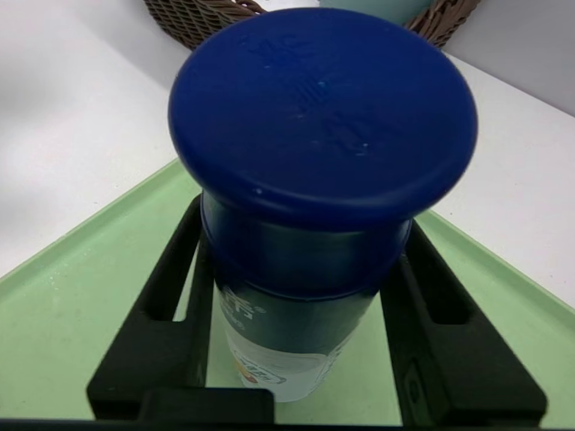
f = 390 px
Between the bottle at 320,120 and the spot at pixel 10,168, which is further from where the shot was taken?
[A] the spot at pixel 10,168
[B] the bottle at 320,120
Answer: A
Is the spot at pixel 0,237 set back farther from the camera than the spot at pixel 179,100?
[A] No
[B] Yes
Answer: B
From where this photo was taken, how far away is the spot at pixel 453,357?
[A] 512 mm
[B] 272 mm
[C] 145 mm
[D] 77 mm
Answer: D
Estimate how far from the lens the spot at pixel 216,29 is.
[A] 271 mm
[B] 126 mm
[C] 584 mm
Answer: A
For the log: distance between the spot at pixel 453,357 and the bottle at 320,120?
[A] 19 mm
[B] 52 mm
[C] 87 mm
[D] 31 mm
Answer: B
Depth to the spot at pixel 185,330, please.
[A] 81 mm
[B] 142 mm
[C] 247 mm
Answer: A
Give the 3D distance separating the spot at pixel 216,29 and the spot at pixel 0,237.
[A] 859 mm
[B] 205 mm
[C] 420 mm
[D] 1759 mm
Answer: B
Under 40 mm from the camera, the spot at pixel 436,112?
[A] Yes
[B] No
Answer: B
